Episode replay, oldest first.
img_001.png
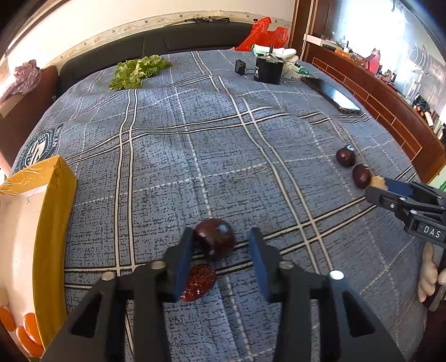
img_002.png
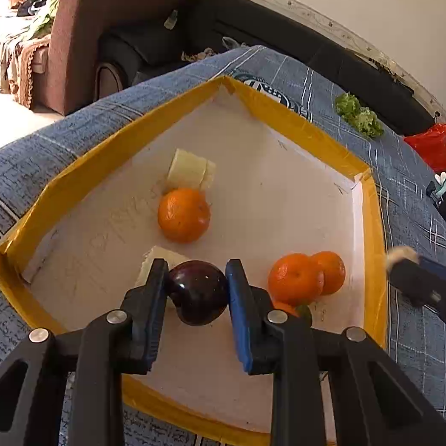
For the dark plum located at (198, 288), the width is 1.0 inches.
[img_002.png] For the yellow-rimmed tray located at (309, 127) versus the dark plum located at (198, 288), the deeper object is the yellow-rimmed tray.
